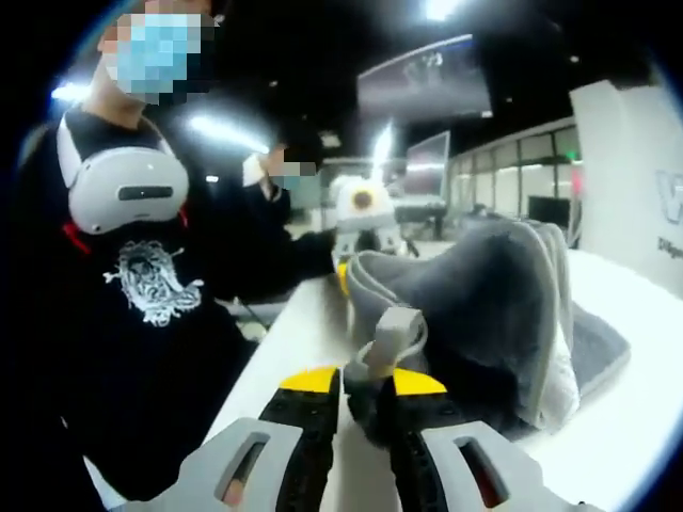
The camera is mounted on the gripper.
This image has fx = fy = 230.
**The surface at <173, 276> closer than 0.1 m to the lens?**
nope

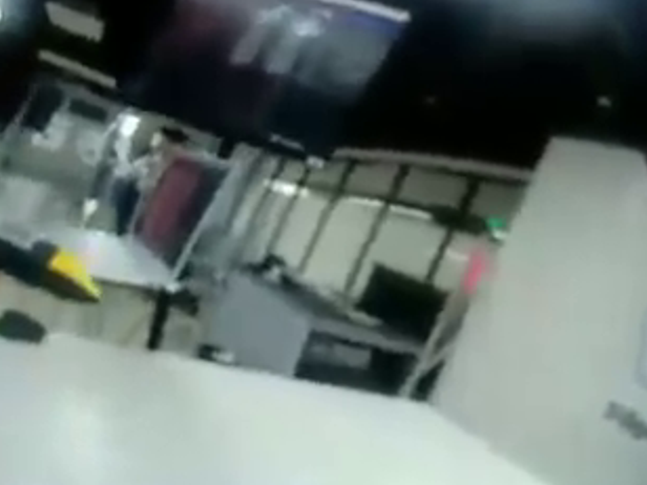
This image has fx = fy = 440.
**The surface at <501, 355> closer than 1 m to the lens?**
nope

